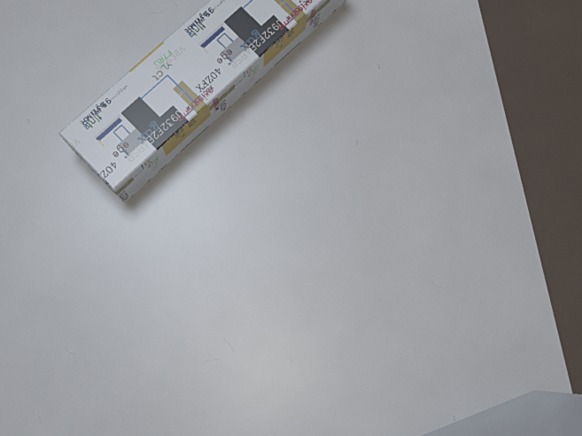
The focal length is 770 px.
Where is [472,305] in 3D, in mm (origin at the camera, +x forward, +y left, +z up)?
(451, -107, -51)

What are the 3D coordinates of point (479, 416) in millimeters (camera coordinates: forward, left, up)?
(424, -104, -110)

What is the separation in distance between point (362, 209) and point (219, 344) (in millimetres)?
116

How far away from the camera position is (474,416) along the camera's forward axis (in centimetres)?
43.3

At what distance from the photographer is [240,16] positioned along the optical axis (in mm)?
438

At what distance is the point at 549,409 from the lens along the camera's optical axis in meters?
0.374

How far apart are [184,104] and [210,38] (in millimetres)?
42

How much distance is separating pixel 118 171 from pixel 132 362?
0.358 feet

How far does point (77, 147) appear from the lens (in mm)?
419

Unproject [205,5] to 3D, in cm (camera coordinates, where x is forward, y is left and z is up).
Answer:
(43.8, 4.9, 12.1)

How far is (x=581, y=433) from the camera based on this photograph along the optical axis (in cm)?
30.4

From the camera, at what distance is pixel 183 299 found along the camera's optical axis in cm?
44.3

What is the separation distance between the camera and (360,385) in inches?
17.28

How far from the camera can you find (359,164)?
46.3cm

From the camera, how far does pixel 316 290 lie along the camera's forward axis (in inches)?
17.63
